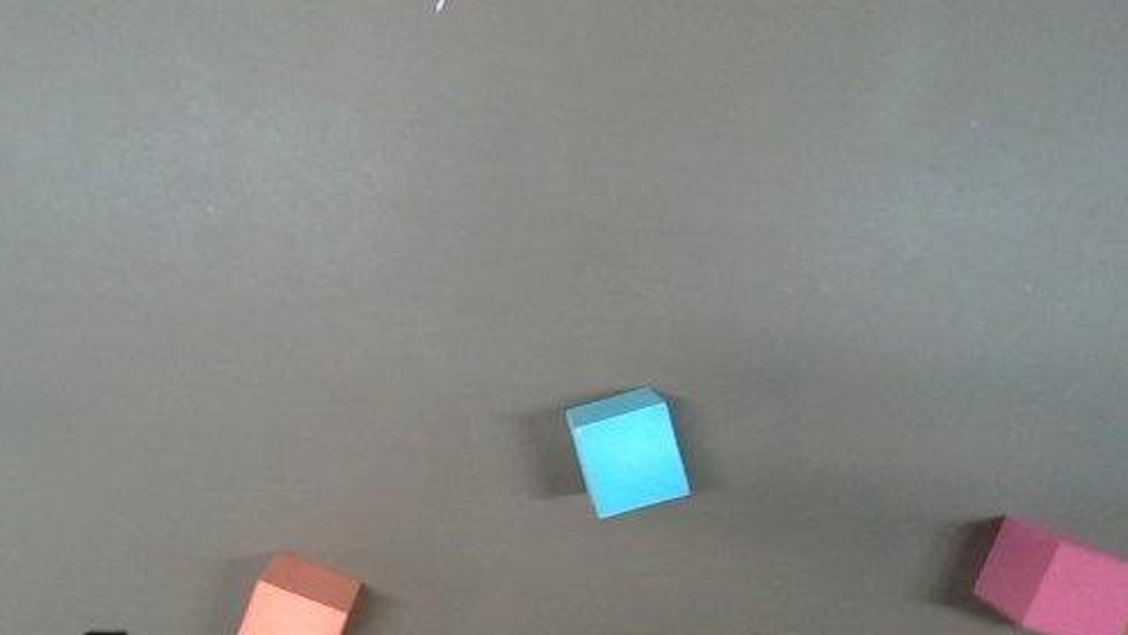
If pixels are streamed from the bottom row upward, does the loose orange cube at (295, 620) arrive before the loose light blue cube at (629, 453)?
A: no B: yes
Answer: B
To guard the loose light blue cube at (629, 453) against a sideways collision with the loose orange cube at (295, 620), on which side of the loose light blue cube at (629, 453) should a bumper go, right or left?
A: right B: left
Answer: B
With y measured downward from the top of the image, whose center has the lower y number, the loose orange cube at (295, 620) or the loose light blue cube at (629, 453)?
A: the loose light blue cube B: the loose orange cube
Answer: A
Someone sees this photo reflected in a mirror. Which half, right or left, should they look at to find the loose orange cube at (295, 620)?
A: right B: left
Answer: A
